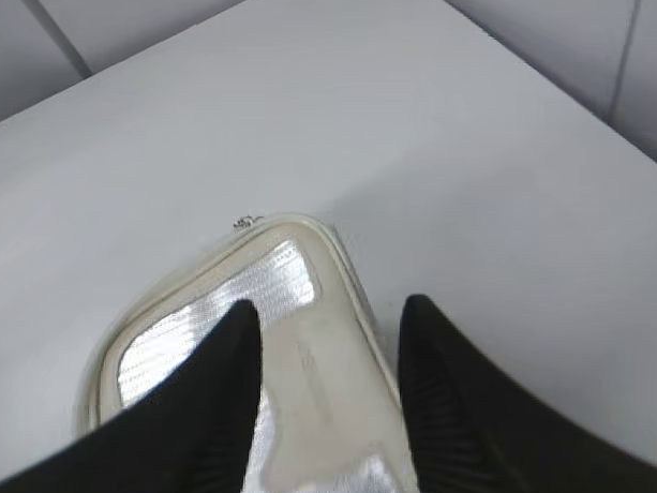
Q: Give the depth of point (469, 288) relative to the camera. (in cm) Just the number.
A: 35
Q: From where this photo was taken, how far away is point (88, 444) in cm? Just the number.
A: 7
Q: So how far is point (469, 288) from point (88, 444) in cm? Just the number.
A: 31
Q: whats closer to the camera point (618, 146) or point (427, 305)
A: point (427, 305)
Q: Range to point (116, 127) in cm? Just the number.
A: 55
